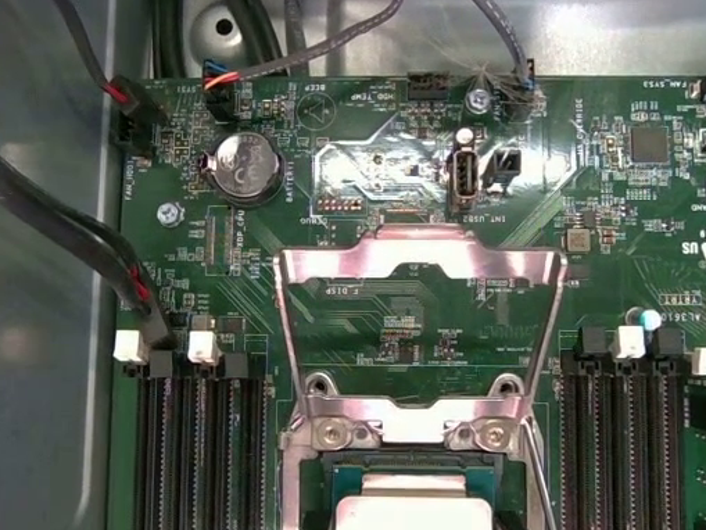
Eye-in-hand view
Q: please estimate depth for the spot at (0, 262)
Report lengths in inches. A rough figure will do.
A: Approx. 5 in.
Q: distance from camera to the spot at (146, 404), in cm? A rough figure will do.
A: Approx. 16 cm.
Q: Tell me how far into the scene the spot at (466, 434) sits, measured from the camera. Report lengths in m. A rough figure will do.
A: Approx. 0.15 m.
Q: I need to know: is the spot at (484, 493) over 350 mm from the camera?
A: No.
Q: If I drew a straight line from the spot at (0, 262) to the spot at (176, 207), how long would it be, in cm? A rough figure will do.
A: Approx. 5 cm.
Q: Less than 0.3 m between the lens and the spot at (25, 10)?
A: Yes.
